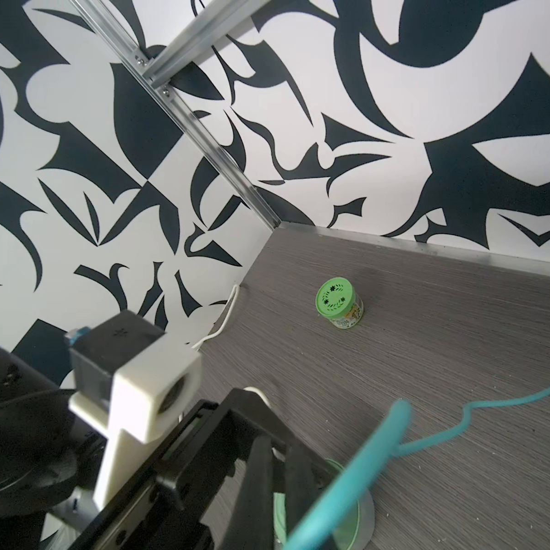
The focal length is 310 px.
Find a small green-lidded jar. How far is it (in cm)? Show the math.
Location: (339, 304)
Edge pixels: (322, 285), (358, 321)
Apparent size = sqrt((358 - 322)^2 + (321 - 285)^2) = 51 px
Physical size ≈ 8.1 cm
Depth = focal length * physical size / apparent size = 310 * 8.1 / 51 = 49.2 cm
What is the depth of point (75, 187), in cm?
57.1
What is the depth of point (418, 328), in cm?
45.2
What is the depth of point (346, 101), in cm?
40.7
